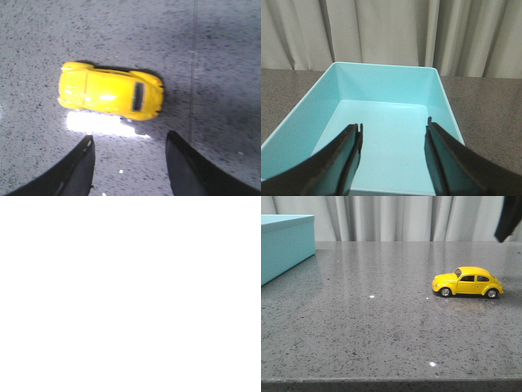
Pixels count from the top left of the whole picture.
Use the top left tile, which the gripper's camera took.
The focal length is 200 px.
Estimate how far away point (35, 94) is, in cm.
23.2
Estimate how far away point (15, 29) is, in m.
0.235
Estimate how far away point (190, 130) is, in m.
0.202
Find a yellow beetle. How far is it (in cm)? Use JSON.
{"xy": [111, 91], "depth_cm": 18.0}
